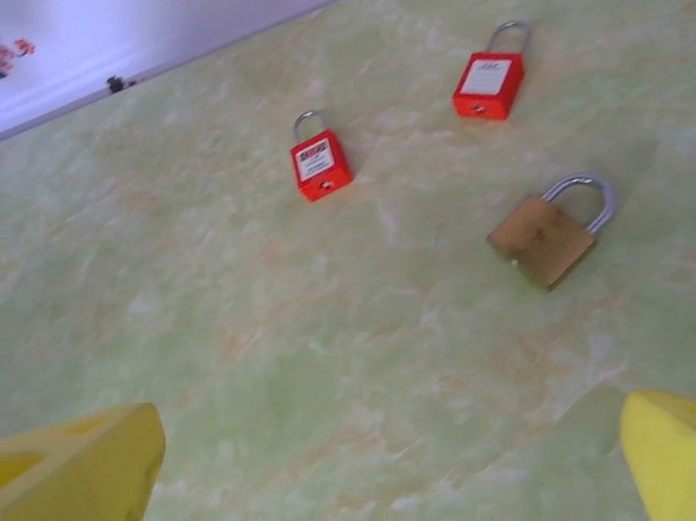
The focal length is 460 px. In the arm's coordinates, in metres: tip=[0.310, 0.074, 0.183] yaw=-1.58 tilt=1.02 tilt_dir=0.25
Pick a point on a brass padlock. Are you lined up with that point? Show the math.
Brass padlock: at (552, 236)
Spot straight below the gripper: (520, 471)
Offset right in the image ≈ 0.039 m
Offset up in the image ≈ 0.117 m
Image right, in the arm's axes = (cos(yaw), sin(yaw)) = (cos(-1.58), sin(-1.58)) = (-0.009, -1.000)
Image up, in the arm's axes = (-sin(yaw), cos(yaw)) = (1.000, -0.009)
Move = offset right × image right + offset up × image up = 0.039 × (-0.009, -1.000) + 0.117 × (1.000, -0.009) = (0.117, -0.040) m
Target = tip + move = (0.310, 0.074) + (0.117, -0.040) = (0.427, 0.034) m
Distance to move = √(0.117² + (-0.040)²) = 0.124 m
Lined up (within 0.02 m)? 0.124 ≥ 0.02, so no
